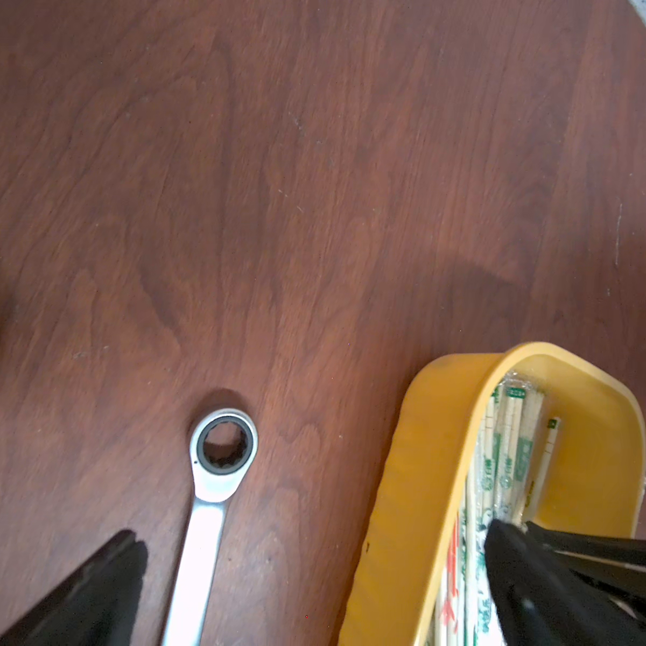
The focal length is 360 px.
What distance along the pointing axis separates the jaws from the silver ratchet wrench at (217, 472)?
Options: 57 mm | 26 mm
57 mm

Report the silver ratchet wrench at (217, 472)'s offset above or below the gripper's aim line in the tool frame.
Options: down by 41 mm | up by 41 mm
down by 41 mm

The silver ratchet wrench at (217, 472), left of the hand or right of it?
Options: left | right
left

